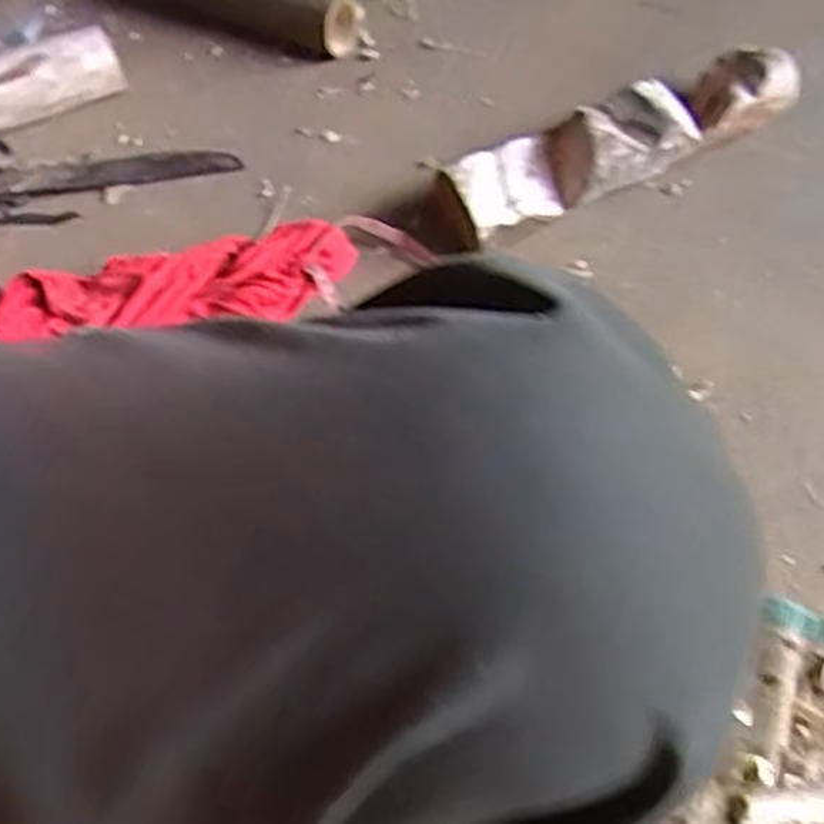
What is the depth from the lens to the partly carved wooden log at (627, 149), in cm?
73.6
